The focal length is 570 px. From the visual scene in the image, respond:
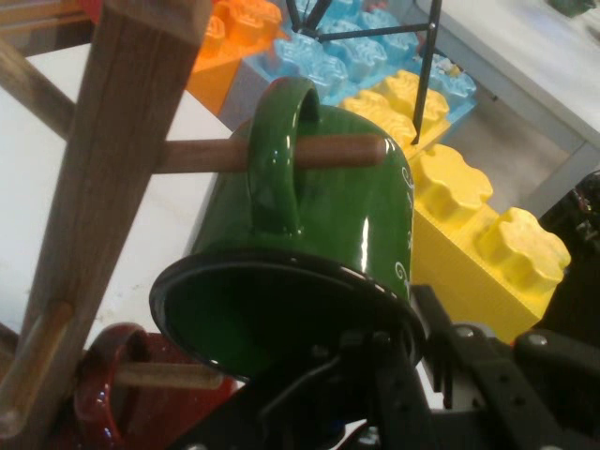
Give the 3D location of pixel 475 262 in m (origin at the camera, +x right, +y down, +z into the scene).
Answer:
(0.256, 0.057, 0.834)

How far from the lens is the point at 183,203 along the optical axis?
522 millimetres

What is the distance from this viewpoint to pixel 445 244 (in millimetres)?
846

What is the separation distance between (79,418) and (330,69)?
757mm

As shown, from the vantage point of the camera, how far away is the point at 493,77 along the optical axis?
1.218 meters

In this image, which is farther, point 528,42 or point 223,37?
point 528,42

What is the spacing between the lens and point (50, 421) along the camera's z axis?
0.838 feet

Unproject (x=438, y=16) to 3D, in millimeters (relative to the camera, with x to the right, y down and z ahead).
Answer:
(208, -316, 868)

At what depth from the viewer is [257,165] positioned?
0.463 feet

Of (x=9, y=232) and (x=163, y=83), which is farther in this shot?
(x=9, y=232)

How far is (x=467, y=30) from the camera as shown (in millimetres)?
1203

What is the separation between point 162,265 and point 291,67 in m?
0.489

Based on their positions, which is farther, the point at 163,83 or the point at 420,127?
the point at 420,127

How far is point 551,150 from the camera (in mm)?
2550

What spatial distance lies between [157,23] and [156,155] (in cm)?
3.6

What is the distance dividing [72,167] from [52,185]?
13.73 inches

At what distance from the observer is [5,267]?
407mm
